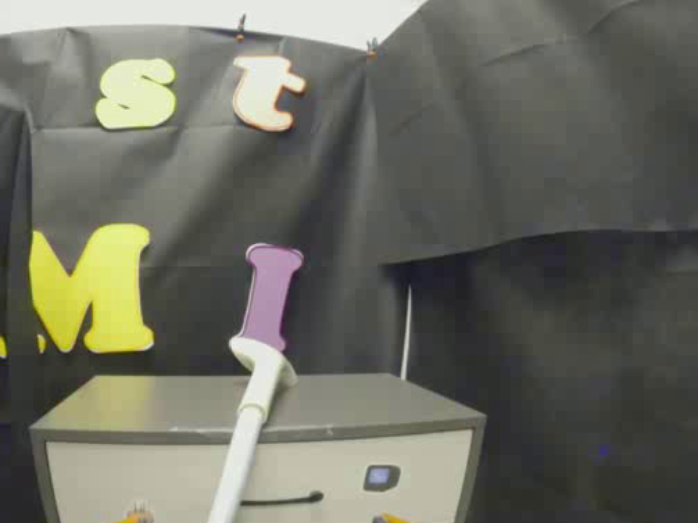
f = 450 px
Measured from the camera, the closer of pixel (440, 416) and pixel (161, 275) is pixel (440, 416).
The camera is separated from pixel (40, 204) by 31.7 inches.
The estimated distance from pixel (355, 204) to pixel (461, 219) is 13.9 inches.
